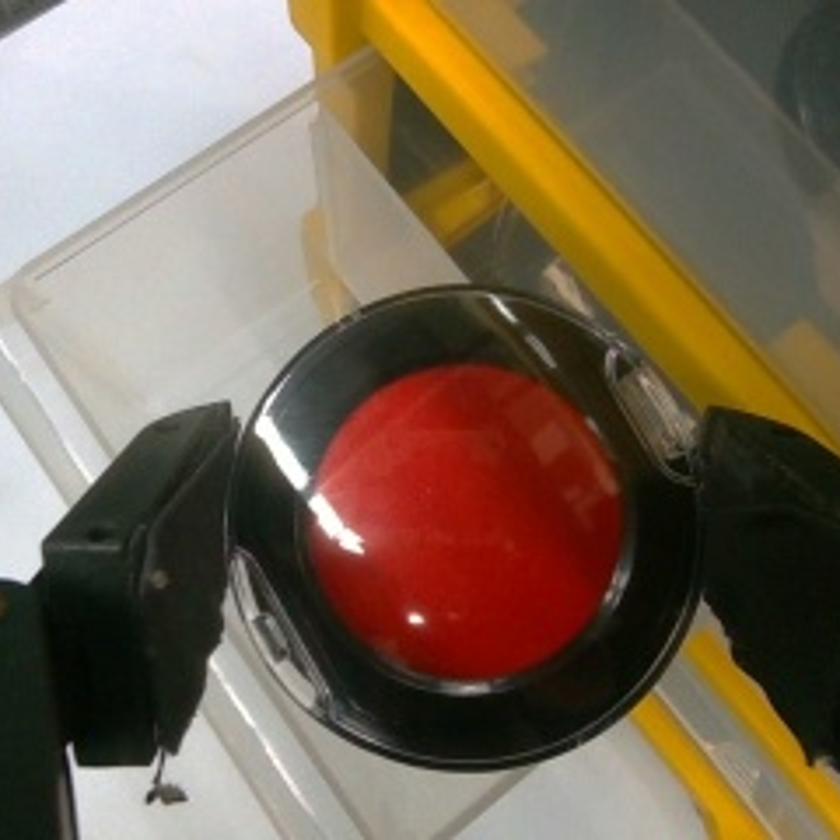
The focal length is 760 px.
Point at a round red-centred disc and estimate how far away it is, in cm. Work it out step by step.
Position in the image: (463, 544)
Edge pixels: (465, 365), (465, 680)
Size in pixels = 680 − 365 = 315 px
True size ≈ 3.4 cm
Depth = focal length × true size / size in pixels = 760 × 3.4 / 315 = 8.2 cm
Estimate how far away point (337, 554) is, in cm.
8.1
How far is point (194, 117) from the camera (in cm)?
36.9
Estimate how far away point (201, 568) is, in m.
0.081
